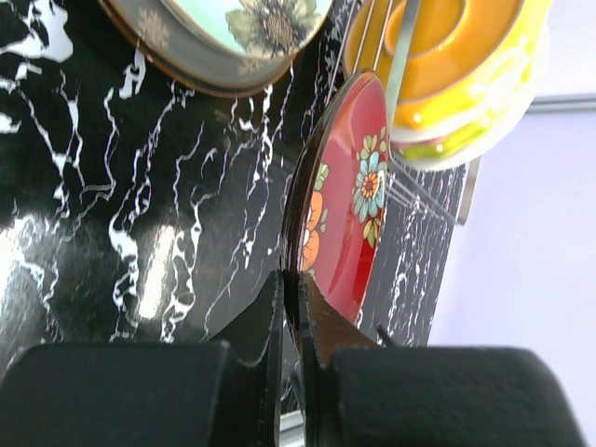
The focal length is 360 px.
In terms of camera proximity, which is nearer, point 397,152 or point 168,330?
point 168,330

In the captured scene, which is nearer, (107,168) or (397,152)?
(107,168)

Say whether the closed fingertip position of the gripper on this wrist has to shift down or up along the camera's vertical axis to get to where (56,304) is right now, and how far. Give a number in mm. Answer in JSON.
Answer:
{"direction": "down", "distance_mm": 32}

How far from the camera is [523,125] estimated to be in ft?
2.85

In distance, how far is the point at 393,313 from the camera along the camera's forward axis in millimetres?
681

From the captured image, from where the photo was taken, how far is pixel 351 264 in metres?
0.23

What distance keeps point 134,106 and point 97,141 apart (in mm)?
37

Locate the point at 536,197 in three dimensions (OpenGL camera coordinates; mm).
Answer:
(541, 66, -818)

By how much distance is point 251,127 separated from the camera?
34.5cm

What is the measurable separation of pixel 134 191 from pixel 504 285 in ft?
2.69

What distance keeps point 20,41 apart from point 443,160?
1.215ft

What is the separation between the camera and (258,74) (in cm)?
29.6

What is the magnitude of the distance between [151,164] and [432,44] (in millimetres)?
263

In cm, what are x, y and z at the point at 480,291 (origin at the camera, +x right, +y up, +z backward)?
(42.2, -15.2, -84.2)

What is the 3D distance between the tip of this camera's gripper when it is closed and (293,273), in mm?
21

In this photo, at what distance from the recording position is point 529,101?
34.5 cm

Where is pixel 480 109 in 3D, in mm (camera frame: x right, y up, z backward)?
(156, 102, -311)

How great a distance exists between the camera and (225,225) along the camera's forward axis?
339 mm

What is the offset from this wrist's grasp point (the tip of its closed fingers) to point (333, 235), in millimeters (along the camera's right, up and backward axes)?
(22, 14, -67)

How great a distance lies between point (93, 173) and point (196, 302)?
0.14 meters

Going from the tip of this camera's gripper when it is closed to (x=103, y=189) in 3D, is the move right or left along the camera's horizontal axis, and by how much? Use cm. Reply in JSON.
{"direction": "left", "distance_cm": 13.3}

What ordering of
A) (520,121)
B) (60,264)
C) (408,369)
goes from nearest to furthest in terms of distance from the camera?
(408,369)
(60,264)
(520,121)

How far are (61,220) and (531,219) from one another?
89.6 cm

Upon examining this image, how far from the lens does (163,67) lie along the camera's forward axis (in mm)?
239

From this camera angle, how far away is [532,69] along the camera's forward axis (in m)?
0.34

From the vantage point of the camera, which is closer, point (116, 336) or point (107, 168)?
point (107, 168)

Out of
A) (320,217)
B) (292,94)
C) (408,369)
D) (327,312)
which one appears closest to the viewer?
(408,369)
